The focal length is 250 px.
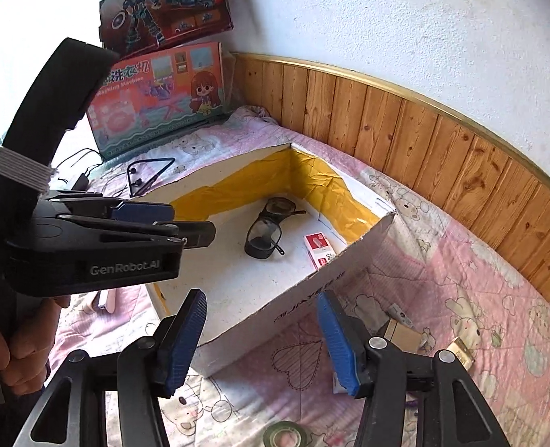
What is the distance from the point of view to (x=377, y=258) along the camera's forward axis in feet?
1.30

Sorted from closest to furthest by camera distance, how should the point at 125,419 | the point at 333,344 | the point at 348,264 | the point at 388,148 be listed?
1. the point at 125,419
2. the point at 333,344
3. the point at 348,264
4. the point at 388,148

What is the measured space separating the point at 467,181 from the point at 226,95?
80.9 cm

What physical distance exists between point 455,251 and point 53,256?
57.3cm

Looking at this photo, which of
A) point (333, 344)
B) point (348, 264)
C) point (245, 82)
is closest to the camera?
point (333, 344)

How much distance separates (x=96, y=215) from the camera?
0.14m

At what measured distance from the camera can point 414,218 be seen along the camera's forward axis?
479 millimetres

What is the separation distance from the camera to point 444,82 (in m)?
0.37

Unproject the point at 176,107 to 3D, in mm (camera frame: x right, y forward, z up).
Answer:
(-322, 717, 391)

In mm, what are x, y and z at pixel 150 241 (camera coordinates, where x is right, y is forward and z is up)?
(-54, 98, -8)

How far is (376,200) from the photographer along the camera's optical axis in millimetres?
324

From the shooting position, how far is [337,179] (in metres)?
0.37

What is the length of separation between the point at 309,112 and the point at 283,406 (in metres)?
0.69

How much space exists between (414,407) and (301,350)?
0.592 ft

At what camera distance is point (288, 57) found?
2.005 feet

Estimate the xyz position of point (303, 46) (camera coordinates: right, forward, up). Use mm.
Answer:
(87, 558, 489)

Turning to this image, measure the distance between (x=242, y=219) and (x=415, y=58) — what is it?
50.7 centimetres

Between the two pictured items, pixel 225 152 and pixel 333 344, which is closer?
pixel 333 344

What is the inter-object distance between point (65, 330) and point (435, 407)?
0.44 meters

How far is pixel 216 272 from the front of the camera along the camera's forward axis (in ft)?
1.19

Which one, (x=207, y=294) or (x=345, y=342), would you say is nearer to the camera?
(x=345, y=342)

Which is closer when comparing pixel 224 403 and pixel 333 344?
pixel 333 344

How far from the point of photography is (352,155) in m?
0.64
